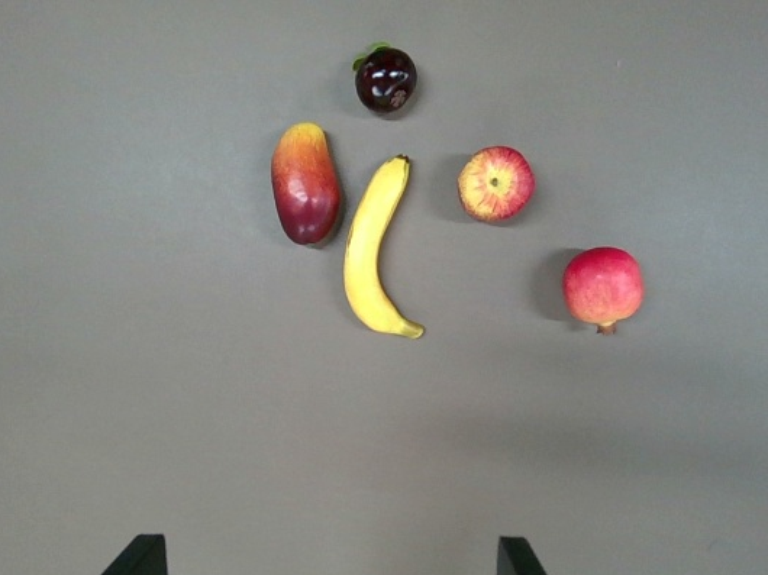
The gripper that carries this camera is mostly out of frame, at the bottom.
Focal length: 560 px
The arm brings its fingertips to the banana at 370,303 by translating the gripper one inch right, three inches up and seventeen inches forward.
